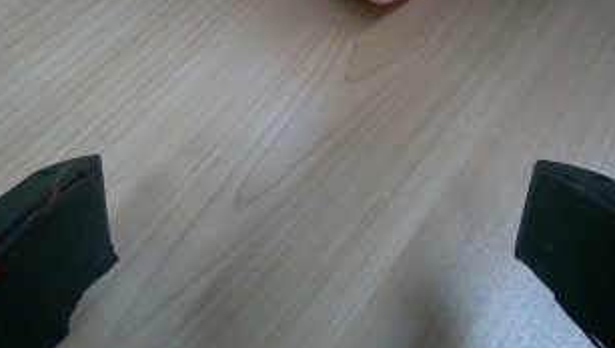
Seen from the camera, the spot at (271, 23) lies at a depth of 16.6 centimetres.
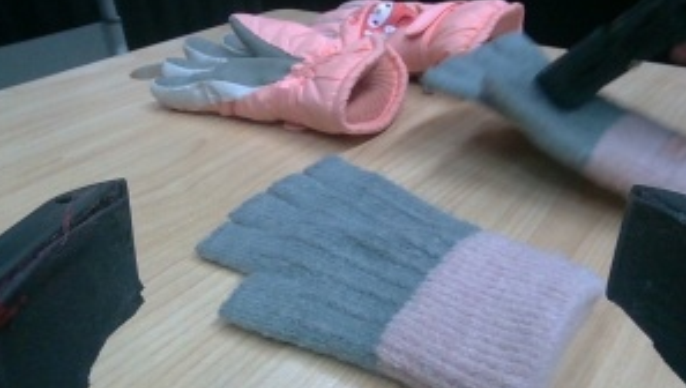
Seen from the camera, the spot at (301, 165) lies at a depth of 30.0 centimetres.
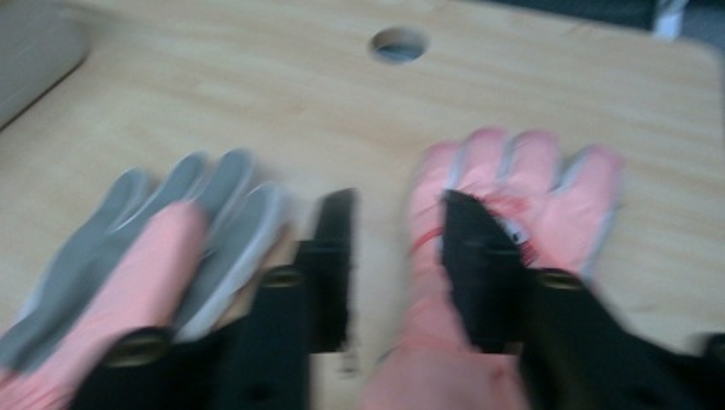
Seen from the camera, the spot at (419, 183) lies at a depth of 21.0 centimetres.
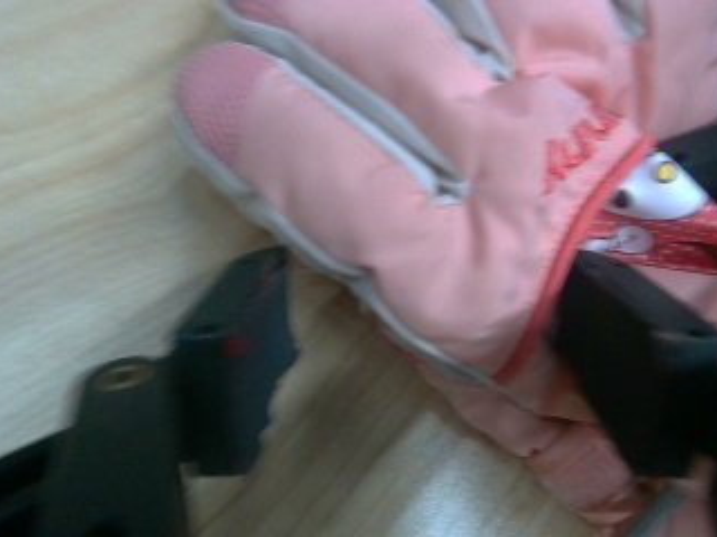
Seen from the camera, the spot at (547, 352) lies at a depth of 8.7 centimetres.
